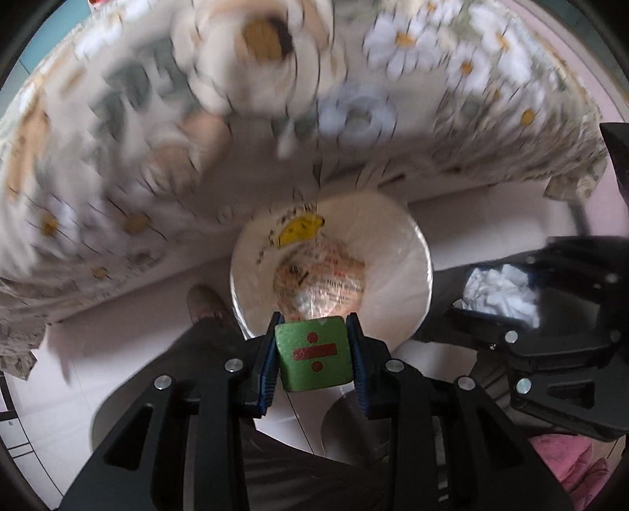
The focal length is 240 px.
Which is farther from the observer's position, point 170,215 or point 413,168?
point 413,168

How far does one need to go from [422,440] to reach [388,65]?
163 mm

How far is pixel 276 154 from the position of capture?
129mm

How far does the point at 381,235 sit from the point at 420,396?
1.082 ft

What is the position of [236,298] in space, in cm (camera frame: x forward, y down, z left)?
(26.8, 4.3, 9.5)

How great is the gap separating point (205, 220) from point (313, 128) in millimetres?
104

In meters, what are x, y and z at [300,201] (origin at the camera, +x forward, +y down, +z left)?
(0.198, -0.050, 0.014)

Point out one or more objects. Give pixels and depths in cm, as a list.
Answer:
- shoe [204,300]: 49.9 cm
- white bin [397,251]: 35.7 cm
- green block [312,359]: 9.1 cm
- paper wad [502,293]: 10.6 cm
- pale floor [130,338]: 49.9 cm

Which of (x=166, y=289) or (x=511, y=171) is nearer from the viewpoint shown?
(x=511, y=171)

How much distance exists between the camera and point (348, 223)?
0.41 metres

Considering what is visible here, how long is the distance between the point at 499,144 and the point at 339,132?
6.47 inches

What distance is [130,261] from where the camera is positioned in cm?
20.2

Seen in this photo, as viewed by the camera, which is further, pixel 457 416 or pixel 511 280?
pixel 511 280

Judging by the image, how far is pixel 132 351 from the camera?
49.5 cm

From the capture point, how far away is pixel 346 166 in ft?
0.54

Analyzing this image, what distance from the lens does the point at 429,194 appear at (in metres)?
0.57

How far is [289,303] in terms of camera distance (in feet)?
1.77

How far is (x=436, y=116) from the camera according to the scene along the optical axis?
0.12 m
